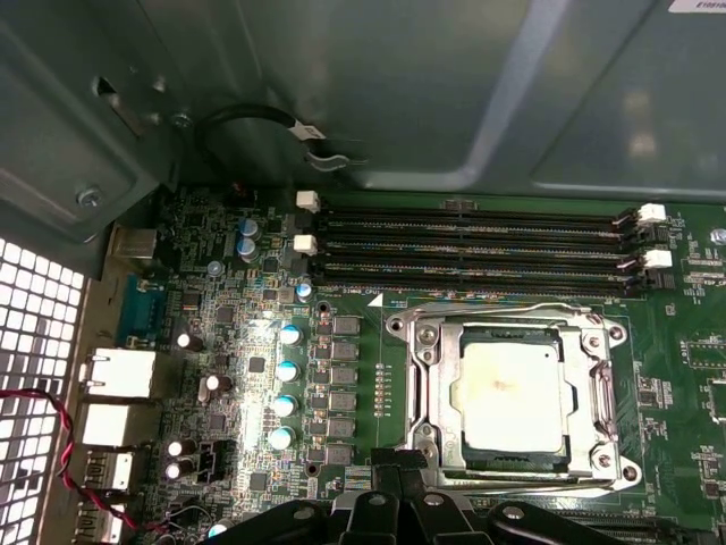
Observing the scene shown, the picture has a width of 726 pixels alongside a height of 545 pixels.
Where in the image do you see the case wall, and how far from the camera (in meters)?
[398,91], 0.151 meters

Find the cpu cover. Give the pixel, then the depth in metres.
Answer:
(429,385), 0.183 metres

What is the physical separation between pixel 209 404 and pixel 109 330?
0.162 ft

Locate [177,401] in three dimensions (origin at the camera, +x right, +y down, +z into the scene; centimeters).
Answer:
(-7.7, 5.1, 18.7)

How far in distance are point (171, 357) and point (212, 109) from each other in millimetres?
98

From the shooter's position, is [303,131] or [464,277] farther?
[464,277]

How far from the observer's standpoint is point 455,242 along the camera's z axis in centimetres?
20.2

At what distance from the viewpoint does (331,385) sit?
185 millimetres

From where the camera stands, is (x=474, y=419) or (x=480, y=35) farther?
(x=474, y=419)

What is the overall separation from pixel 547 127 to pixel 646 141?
40 mm

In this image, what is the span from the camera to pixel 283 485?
7.03 inches

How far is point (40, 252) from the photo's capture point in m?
0.14

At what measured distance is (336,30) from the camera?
0.13m

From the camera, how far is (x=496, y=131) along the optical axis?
0.549 ft

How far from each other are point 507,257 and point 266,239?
109 millimetres

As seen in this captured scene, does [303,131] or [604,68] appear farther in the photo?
[303,131]

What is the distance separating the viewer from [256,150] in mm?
182

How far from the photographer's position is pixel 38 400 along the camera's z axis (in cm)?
14.2

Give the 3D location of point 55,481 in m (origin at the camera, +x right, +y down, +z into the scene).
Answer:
(-0.102, 0.068, 0.149)
